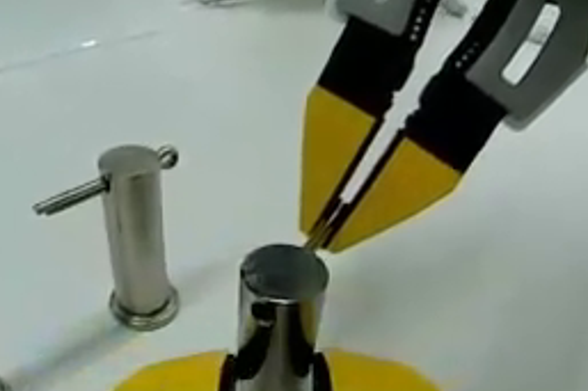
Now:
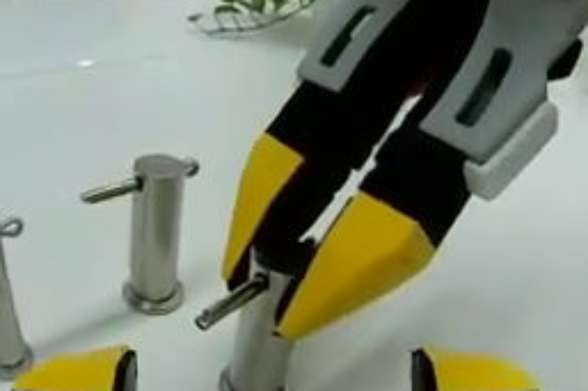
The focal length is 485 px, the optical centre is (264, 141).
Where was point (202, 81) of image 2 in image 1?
[198, 53]
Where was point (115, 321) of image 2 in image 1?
[104, 340]
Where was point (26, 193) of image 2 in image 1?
[3, 201]
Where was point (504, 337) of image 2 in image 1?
[550, 320]
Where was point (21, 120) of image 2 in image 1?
[4, 116]
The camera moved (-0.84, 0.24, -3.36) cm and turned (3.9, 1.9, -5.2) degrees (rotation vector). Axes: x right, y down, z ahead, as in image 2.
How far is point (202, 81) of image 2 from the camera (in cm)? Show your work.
Match in image 1: (198, 53)
Lens distortion: small
Corrected for the turn = (198, 53) rotated by (-3.9, -1.9, 5.2) degrees = (189, 80)
Shift in x = 189 − 202 = -13 px
Pixels from centre = 189 − 264 = -75 px
Depth = (focal length × move right − pixels from centre × move ahead) / shift = (485 × (-0.84) − (-75) × (-3.36)) / (-13) = (-407.4 − 252) / (-13) = -659.4 / (-13) = 50.7 cm
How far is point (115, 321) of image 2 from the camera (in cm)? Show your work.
Match in image 1: (104, 340)
Lens distortion: too large to triangulate
Depth ≈ 18.2 cm
